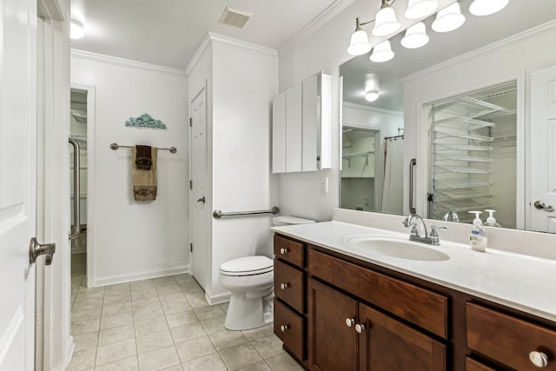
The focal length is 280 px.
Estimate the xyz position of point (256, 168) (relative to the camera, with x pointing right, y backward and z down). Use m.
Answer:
(-0.20, -2.65, -0.16)

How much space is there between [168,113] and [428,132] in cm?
273

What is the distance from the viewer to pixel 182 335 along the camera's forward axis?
6.45 ft

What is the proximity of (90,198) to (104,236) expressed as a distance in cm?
42

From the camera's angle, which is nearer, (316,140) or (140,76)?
(316,140)

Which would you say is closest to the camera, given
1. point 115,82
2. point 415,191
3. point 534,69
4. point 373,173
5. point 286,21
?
point 534,69

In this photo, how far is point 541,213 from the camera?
110 cm

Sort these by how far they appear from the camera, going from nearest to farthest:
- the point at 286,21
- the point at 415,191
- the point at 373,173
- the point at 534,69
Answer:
1. the point at 534,69
2. the point at 415,191
3. the point at 373,173
4. the point at 286,21

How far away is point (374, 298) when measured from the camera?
42.6 inches

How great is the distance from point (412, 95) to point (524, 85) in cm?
54

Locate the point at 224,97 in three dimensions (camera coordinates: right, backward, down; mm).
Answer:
(-475, -2482, -780)

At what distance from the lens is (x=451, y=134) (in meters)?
1.44

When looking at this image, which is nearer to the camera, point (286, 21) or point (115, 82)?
point (286, 21)

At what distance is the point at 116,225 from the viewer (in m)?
2.98

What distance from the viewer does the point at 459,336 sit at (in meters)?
0.83

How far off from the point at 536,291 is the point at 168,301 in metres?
2.58

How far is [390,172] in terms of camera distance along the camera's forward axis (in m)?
1.74

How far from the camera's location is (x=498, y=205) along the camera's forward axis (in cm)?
122

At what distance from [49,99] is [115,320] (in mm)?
1669

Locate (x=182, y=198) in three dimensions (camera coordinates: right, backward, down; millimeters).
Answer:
(-1132, -3291, 154)

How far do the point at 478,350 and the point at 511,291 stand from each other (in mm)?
187

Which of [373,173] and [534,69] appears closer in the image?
[534,69]

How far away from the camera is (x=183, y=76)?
3285 millimetres
